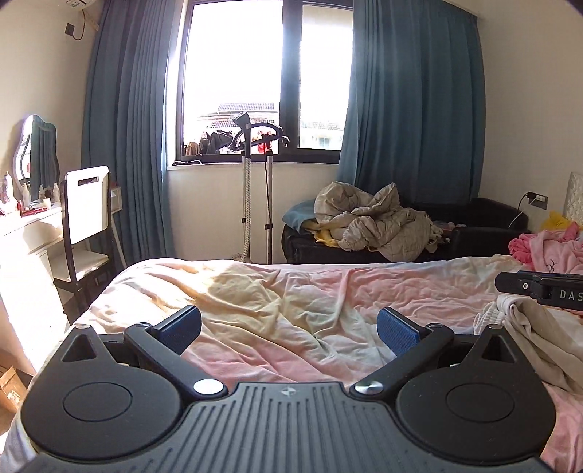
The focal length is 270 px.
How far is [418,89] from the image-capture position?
5.011 feet

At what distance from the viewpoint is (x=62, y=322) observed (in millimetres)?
921

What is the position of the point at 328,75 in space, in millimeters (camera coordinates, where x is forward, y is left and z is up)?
(1698, -289, 1216)

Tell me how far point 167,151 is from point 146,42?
85.2 cm

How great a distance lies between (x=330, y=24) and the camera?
156.5cm

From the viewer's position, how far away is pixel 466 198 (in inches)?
73.44

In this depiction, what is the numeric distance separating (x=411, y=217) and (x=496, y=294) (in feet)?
2.646

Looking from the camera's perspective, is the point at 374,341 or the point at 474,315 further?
the point at 474,315

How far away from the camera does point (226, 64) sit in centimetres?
166.4

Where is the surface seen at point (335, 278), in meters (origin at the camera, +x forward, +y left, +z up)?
(0.666, -0.117, -0.088)

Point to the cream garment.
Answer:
[539,334]

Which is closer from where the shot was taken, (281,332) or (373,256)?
(281,332)

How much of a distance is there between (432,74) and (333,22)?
0.835 metres

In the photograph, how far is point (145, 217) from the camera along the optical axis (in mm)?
1684

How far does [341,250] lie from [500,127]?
5.363 ft

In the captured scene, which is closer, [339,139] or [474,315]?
[474,315]

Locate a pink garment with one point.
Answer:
(550,247)

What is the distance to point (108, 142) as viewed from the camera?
4.921ft

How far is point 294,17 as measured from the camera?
1.508 metres

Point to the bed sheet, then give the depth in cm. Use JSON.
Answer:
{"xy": [291, 302], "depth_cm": 56.7}
